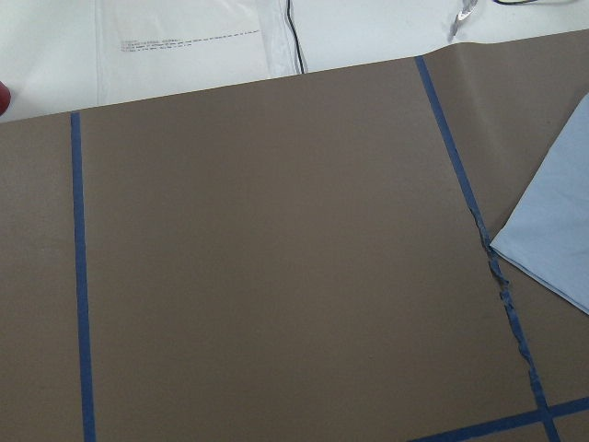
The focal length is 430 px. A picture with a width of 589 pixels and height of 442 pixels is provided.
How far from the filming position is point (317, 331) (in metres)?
0.409

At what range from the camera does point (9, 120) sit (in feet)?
1.961

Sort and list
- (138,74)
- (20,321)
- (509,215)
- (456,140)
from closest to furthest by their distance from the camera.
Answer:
(20,321)
(509,215)
(456,140)
(138,74)

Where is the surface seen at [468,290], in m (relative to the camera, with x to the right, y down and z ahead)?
(0.172, 0.066, 0.423)

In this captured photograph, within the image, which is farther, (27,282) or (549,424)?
(27,282)

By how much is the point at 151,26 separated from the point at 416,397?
2.039ft

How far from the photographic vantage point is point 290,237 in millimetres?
439

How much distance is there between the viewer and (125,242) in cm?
43.5

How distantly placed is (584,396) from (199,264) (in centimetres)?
38.4

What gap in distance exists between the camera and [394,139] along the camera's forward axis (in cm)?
47.7

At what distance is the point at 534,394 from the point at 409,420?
0.119 m

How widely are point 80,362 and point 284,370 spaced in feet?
0.623

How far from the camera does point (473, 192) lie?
457 mm

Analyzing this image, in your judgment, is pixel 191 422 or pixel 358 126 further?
pixel 358 126

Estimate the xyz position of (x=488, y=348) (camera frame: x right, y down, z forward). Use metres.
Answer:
(0.183, 0.118, 0.405)

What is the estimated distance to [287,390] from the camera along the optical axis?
0.391m

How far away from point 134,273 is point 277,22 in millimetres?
445

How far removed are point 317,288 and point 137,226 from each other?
195mm

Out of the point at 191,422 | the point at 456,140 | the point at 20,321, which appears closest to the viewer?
the point at 191,422

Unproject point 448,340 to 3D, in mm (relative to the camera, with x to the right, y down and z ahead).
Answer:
(146, 111, 407)

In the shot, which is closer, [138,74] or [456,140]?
[456,140]

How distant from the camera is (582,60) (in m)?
0.516

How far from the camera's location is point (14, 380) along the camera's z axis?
39.1 cm
